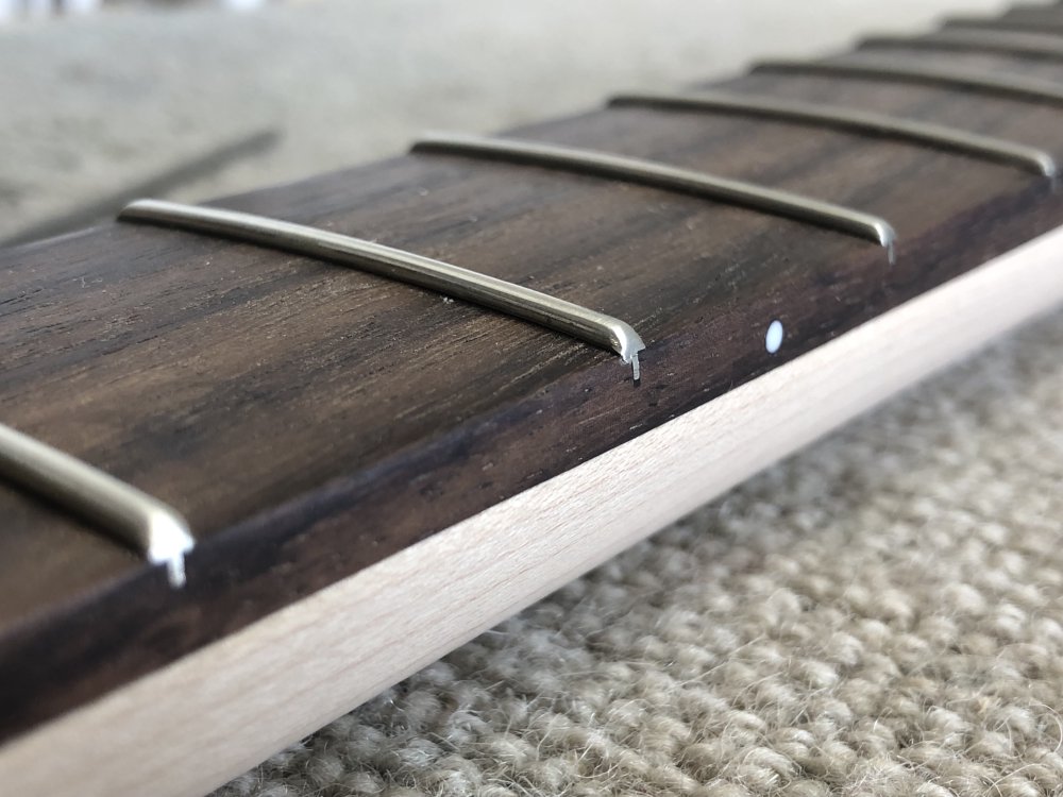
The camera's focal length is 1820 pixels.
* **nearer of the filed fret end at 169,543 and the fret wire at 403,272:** The filed fret end.
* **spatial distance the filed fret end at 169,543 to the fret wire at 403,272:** 3.8 cm.
